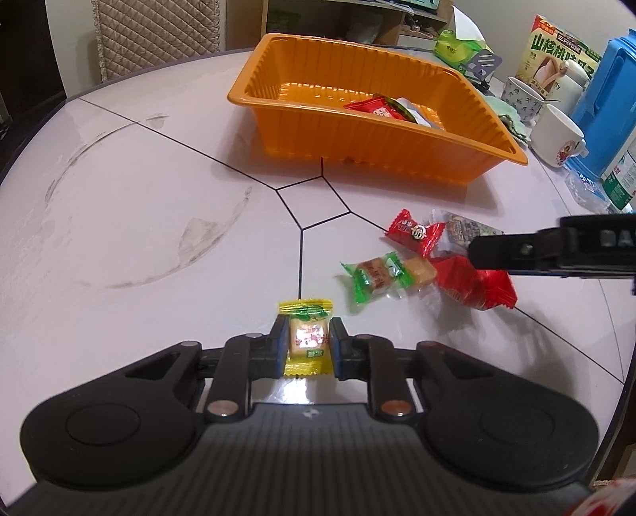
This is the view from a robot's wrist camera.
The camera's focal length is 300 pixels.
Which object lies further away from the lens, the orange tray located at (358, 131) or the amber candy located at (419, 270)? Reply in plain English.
My answer is the orange tray.
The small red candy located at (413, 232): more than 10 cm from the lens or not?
yes
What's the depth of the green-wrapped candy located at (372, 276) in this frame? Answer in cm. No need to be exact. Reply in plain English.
About 18 cm from the camera.
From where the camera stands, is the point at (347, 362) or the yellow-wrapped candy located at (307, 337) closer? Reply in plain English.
The point at (347, 362) sits closer.
